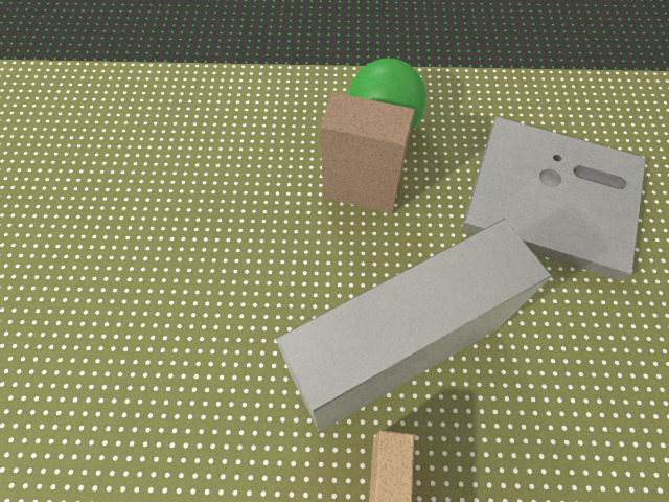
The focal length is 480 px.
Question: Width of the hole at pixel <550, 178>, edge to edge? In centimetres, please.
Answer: 1.8 centimeters.

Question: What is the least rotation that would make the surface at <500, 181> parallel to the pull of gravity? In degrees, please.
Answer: 90 degrees.

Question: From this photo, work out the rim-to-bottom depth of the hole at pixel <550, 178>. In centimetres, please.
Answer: 0.6 centimeters.

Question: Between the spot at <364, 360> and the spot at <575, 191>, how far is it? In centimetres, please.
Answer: 25.7 centimeters.

